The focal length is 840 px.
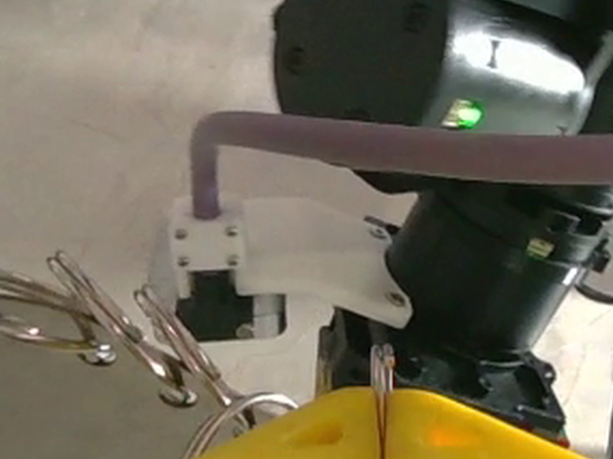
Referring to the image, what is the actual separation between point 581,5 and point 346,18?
2.11 inches

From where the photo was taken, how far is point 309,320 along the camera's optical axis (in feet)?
1.340

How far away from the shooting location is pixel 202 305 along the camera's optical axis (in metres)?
0.252

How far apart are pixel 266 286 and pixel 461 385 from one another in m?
0.063

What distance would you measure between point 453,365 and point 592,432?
0.535 ft

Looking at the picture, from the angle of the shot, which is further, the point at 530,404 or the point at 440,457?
the point at 530,404

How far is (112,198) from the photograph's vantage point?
0.457 meters

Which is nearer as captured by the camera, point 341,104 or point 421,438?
point 421,438

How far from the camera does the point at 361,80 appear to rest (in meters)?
0.181

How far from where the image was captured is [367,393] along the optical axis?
92 millimetres

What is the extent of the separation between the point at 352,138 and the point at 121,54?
43.1 cm

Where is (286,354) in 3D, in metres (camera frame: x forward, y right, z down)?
(0.393, -0.008, 0.056)

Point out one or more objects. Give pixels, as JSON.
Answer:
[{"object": "keyring", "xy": [5, 324]}]

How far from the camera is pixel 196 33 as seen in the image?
1.899 ft

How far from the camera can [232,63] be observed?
1.826ft

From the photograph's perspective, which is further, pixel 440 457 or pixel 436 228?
pixel 436 228

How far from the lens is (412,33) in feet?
0.561

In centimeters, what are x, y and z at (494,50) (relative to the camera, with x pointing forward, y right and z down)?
(17.0, 3.9, -3.7)
